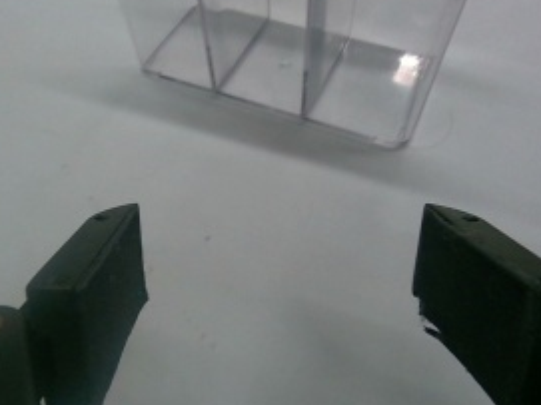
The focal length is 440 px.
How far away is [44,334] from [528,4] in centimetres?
25.5

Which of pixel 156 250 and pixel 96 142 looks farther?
pixel 96 142

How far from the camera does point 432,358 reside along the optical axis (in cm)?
13.4

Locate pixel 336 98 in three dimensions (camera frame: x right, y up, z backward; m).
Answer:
(0.028, 0.045, -0.192)

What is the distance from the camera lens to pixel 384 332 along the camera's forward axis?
0.138 meters

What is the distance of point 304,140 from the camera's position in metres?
0.181

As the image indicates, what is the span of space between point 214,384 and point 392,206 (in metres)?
0.088

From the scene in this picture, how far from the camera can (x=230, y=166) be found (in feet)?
0.572

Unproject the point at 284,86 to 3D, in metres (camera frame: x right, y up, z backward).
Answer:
(0.006, 0.052, -0.198)

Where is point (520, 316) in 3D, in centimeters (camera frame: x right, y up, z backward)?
(4.0, -1.8, -7.2)

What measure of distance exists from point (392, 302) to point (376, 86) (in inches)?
3.85

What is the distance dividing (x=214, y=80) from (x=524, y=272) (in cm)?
15.6

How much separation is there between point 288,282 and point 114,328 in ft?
0.254

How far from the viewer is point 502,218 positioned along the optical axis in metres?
0.159

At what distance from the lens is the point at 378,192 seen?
0.546 ft

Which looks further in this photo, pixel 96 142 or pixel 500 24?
pixel 500 24

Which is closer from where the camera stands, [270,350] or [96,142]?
[270,350]

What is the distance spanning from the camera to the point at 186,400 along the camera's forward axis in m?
0.128

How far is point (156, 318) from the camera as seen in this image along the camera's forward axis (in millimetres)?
142

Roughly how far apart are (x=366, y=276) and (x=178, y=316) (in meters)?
0.064

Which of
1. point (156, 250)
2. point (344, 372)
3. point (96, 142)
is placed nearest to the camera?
point (344, 372)

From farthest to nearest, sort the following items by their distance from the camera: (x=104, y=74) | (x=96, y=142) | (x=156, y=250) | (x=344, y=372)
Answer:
(x=104, y=74)
(x=96, y=142)
(x=156, y=250)
(x=344, y=372)

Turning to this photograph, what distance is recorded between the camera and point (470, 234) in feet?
0.284
